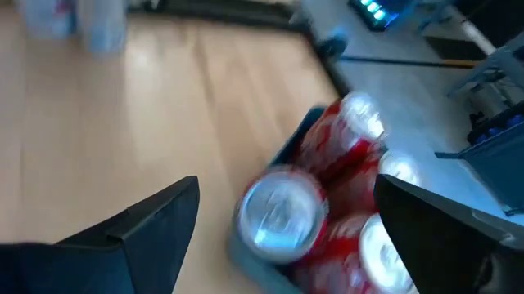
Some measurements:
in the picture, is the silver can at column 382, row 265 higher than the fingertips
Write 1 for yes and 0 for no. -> 0.
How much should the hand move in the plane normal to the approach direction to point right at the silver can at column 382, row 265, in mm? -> It's 71 millimeters to the right and 81 millimeters down in the gripper's frame.
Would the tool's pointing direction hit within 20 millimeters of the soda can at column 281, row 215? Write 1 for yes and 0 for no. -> 0
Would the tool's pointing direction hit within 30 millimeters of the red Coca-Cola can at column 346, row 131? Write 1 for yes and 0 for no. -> 0
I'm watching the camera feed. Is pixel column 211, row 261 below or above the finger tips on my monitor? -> In the photo, pixel column 211, row 261 is below the finger tips.
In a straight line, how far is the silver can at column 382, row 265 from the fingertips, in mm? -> It measures 116 millimeters.
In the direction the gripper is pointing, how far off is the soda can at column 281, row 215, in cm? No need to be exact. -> Approx. 6 centimeters.
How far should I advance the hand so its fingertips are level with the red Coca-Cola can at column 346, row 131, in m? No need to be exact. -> Around 0.14 meters to go.
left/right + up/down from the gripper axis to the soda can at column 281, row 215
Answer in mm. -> The in-plane displacement from the gripper axis to the soda can at column 281, row 215 amounts to 4 millimeters to the right and 54 millimeters down.
